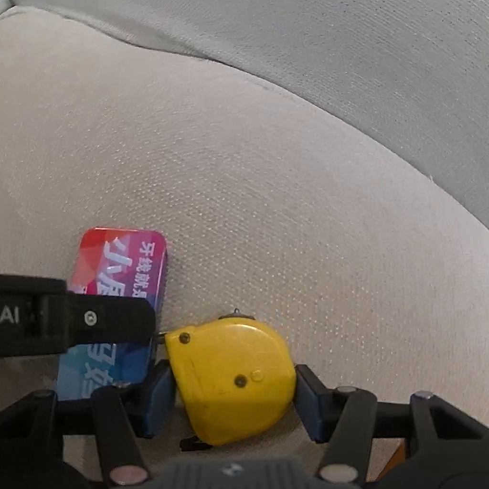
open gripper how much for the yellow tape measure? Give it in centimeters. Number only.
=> 4.1
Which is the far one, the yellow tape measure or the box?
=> box
